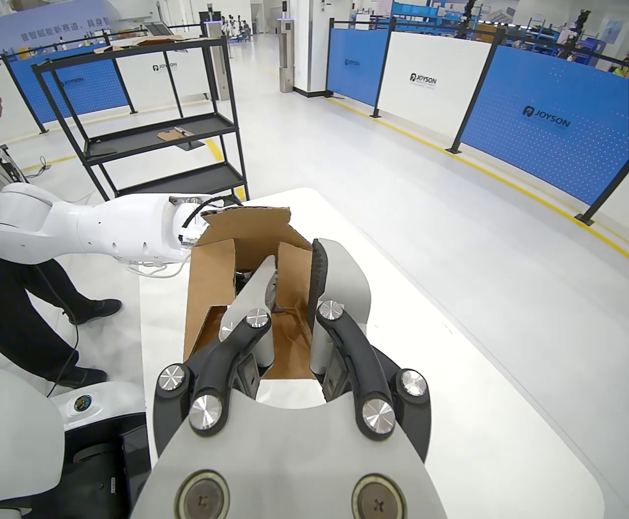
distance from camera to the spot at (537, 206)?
188.4 cm.
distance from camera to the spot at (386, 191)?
201.1 cm.
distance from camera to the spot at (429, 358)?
43.6 cm.
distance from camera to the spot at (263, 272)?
12.1 cm.
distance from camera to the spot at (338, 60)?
353.0 cm.
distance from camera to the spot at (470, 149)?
261.7 cm.
